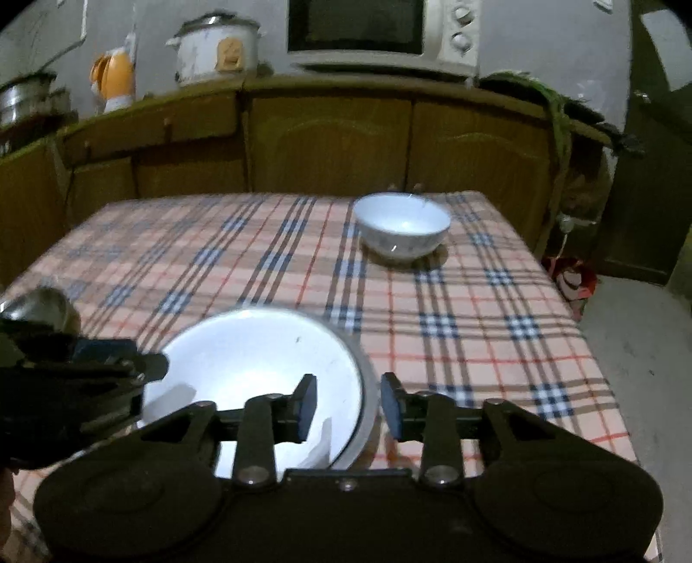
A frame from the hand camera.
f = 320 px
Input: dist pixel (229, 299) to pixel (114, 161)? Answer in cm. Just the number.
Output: 79.6
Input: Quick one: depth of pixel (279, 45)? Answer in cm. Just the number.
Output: 88.0
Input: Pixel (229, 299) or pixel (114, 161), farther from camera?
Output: pixel (114, 161)
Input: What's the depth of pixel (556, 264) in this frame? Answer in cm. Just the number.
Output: 93.3
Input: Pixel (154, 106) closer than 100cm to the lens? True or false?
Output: true
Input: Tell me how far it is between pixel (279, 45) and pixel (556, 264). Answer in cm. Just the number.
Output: 125.9
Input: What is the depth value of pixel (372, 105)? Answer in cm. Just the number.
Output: 60.3
